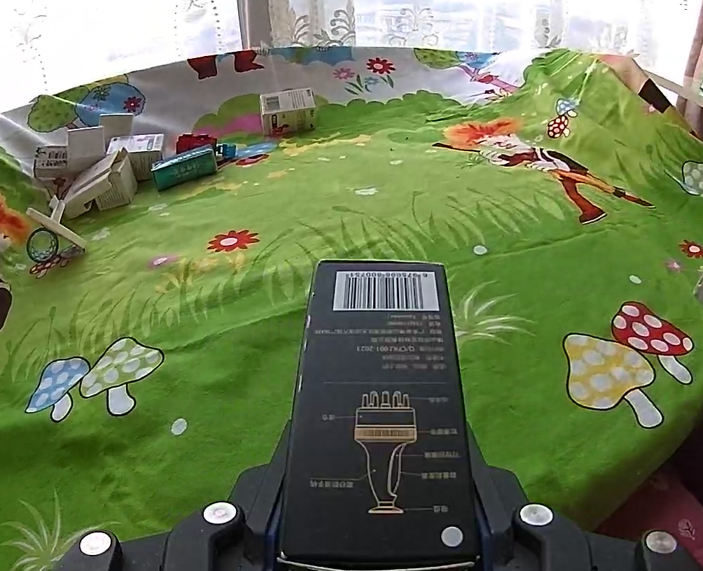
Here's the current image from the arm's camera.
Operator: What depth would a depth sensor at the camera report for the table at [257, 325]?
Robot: 25.3 centimeters
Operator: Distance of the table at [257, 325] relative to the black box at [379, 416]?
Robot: 17.6 centimeters
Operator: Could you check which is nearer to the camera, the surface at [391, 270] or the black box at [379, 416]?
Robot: the black box at [379, 416]
